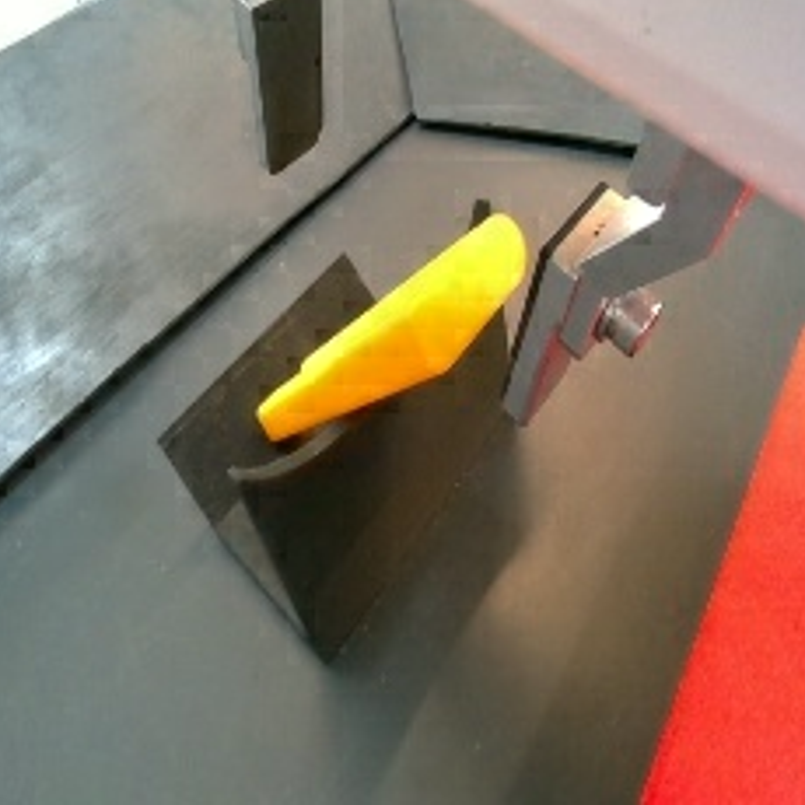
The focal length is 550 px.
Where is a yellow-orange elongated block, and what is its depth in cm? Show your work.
Pixel: (425, 323)
Edge pixels: (375, 309), (426, 375)
Apparent span = √((426 − 375)² + (375 − 309)²) = 83 px
Physical span ≈ 2.1 cm
Distance = focal length × physical span ÷ apparent span = 550 × 2.1 ÷ 83 = 13.9 cm
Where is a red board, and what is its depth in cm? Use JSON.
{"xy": [743, 726], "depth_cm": 10.6}
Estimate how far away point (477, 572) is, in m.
0.201
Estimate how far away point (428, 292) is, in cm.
13.4
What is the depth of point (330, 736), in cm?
18.1
